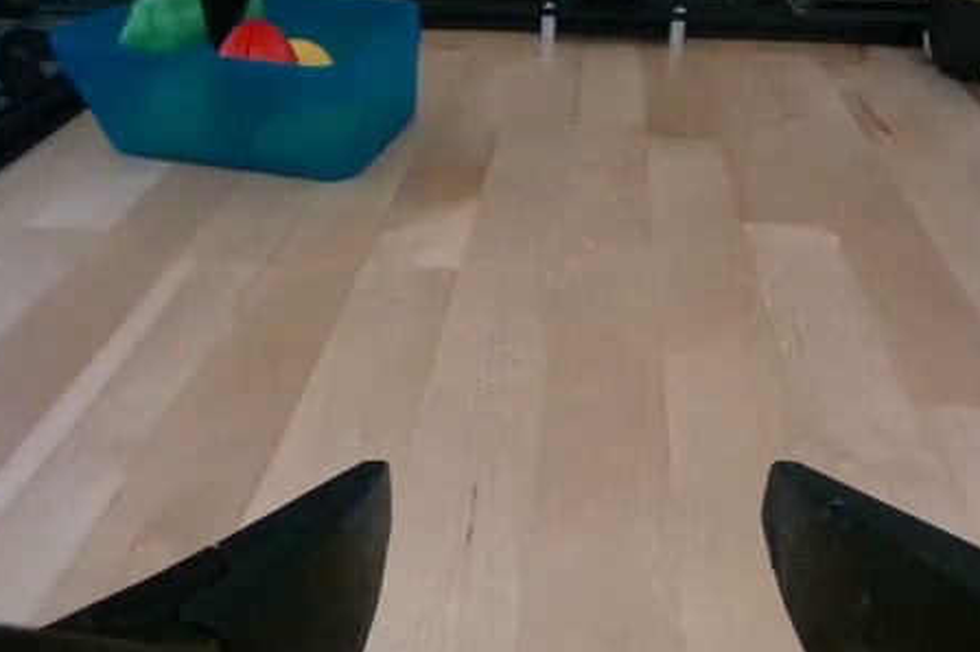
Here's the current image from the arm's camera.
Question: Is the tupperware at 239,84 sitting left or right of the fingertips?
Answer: Left, no doubt.

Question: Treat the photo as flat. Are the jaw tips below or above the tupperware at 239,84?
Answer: The jaw tips appear below the tupperware at 239,84 in the photo.

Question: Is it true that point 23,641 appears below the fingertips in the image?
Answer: Yes.

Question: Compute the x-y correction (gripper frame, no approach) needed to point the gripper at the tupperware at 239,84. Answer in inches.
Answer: The gripper should go 6.2 inches to the left and 2.9 inches up.

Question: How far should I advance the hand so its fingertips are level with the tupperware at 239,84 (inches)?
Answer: Roughly 11.9 inches ahead of the tips.

